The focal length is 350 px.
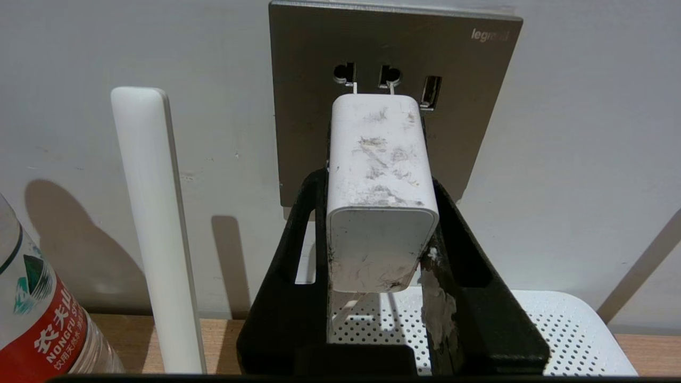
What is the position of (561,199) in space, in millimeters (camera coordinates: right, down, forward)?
(109, 2, 172)

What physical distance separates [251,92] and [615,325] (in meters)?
0.282

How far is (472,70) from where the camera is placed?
0.408 ft

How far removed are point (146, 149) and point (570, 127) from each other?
0.162 m

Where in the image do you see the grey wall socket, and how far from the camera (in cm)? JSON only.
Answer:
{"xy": [308, 107], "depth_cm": 13.2}

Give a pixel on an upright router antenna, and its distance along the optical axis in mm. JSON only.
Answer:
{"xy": [157, 229], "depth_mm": 101}

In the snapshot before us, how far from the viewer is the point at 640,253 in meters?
0.195

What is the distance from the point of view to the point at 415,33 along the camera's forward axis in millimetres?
116

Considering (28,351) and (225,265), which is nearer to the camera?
(28,351)

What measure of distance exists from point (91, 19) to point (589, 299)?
0.300 m

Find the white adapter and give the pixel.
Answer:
(372, 133)

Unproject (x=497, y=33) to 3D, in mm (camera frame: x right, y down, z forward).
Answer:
(52, -55, 116)

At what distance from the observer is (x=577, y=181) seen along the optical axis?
0.165 m

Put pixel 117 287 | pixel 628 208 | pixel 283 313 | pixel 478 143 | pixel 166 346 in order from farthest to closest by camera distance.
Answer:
1. pixel 117 287
2. pixel 628 208
3. pixel 478 143
4. pixel 166 346
5. pixel 283 313

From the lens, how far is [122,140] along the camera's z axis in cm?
9.2

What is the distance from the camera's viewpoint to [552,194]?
0.170 metres

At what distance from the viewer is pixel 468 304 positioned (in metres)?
0.069

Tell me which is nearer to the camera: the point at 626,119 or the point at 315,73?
the point at 315,73

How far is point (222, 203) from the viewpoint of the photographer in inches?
6.86

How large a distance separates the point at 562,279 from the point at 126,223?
25.4 cm
